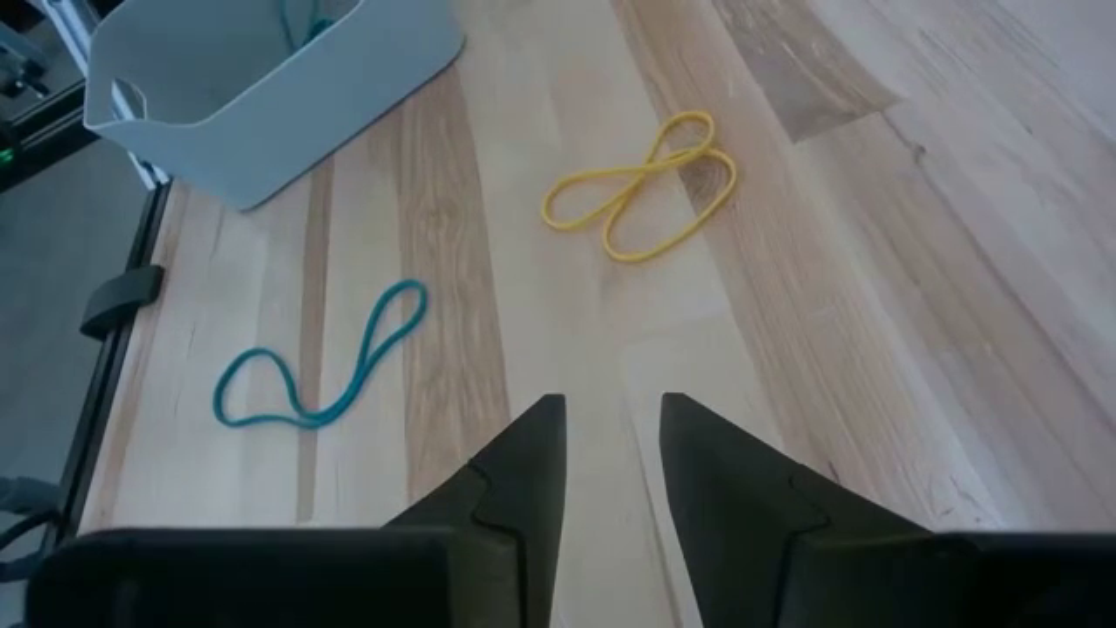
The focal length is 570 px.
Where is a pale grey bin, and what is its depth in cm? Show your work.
Location: (253, 105)
Edge pixels: (86, 104), (391, 104)
Size in the image = 391 - 86 = 305 px
Real size ≈ 15.9 cm
Depth = focal length * real size / size in the image = 570 * 15.9 / 305 = 29.7 cm
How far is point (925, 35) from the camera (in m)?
0.217
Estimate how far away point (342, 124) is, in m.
0.320
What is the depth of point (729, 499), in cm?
7.3
